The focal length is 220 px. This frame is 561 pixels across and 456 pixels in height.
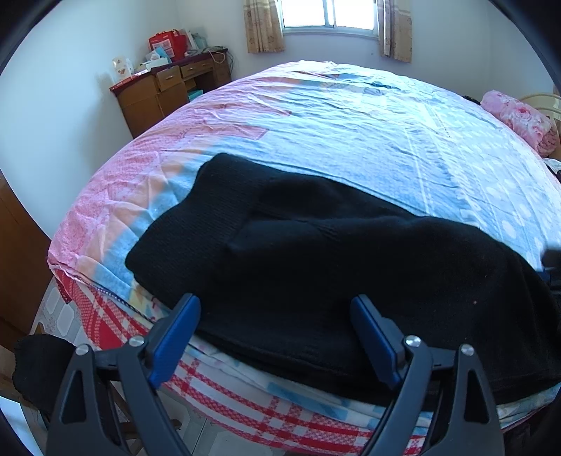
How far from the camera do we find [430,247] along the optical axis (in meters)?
0.112

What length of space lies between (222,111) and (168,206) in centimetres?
26.1

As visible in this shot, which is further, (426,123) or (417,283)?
(426,123)

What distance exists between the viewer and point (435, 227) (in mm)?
119

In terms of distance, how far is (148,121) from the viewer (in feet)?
4.468

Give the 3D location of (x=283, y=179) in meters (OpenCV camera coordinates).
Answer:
(0.007, -0.045, 0.157)

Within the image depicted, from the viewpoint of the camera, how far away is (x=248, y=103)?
36.6 cm

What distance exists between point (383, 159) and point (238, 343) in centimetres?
25.4

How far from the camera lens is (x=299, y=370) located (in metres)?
0.092

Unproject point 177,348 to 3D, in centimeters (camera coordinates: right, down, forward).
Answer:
(-4.1, 4.6, 7.7)

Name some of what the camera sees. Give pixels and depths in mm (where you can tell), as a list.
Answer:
- black pants (316,253): 116 mm
- wooden desk (168,91): 1232 mm
- bed (351,123): 304 mm
- pink pillow (519,119)

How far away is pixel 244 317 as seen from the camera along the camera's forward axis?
107mm

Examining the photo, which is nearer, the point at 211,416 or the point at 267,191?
the point at 211,416

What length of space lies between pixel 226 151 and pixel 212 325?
206 mm

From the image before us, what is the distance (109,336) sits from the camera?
0.371 feet

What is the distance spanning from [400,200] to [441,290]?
10.7cm

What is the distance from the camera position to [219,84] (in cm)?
175.4
